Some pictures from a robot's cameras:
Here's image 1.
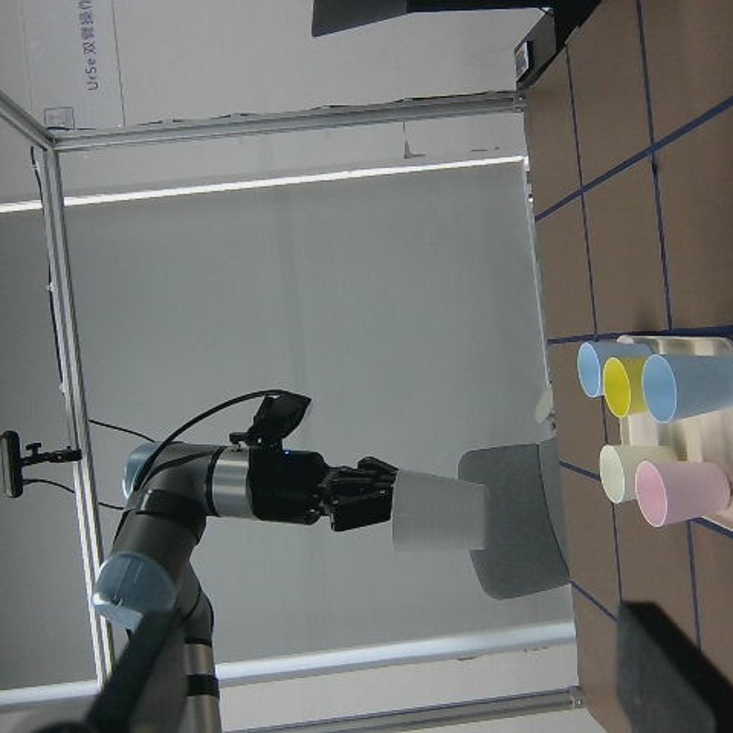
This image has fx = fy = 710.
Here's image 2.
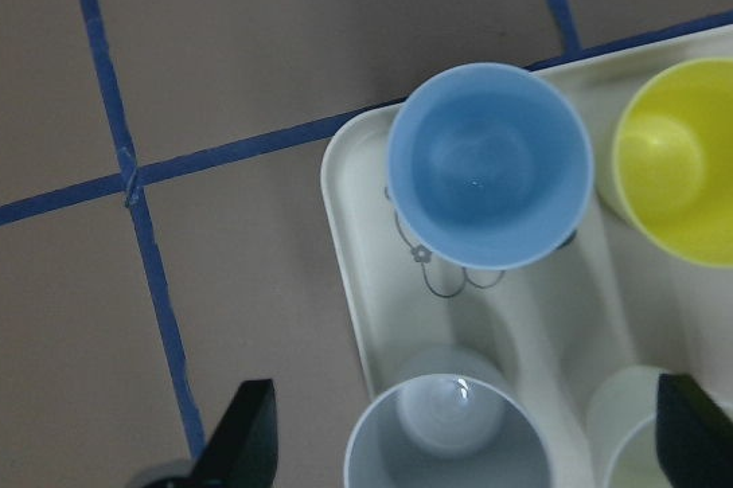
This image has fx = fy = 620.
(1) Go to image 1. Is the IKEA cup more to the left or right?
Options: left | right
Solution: right
